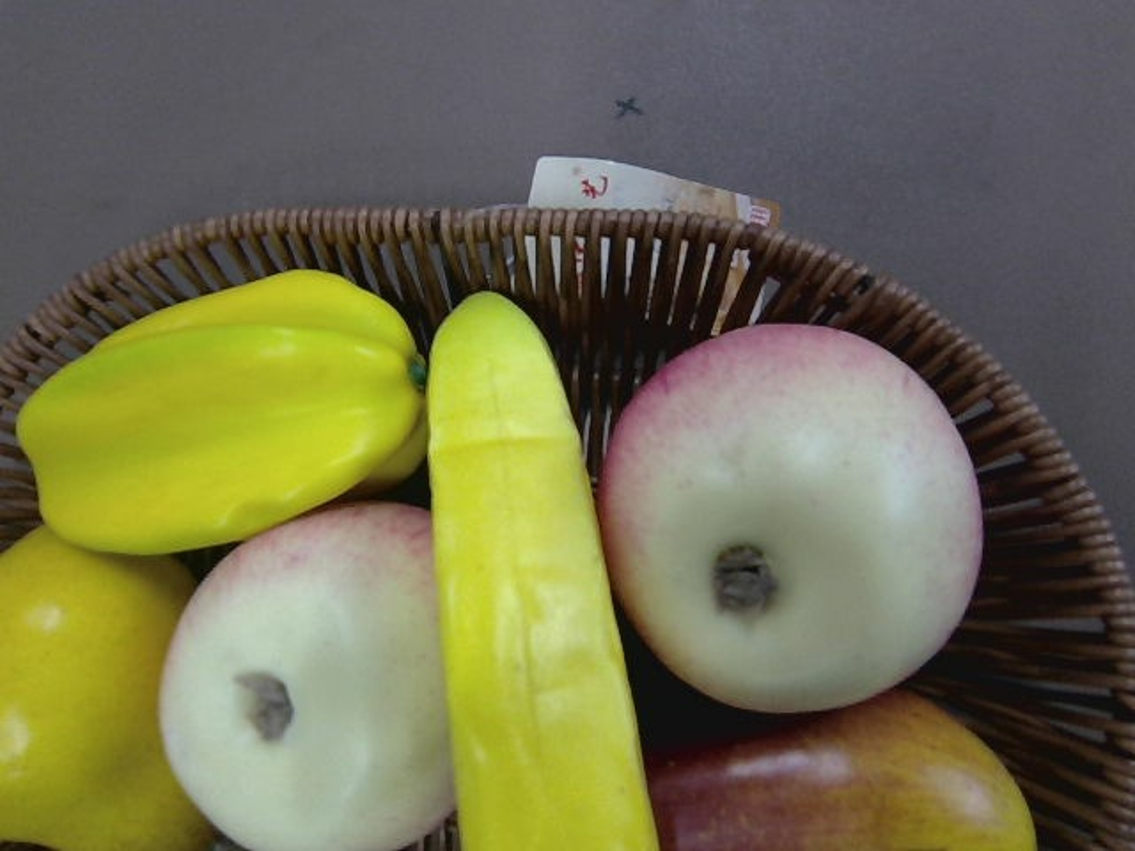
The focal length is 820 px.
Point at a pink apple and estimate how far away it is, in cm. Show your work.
Position in the image: (790, 504)
Endpoints: (754, 326), (827, 707)
Span in pixels = √((827 - 754)² + (707 - 326)²) = 388 px
True span ≈ 7.8 cm
Distance from the camera = focal length × true span / span in pixels = 820 × 7.8 / 388 = 16.5 cm
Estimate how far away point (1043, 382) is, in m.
0.225
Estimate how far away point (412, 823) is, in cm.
16.2
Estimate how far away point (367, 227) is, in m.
0.209
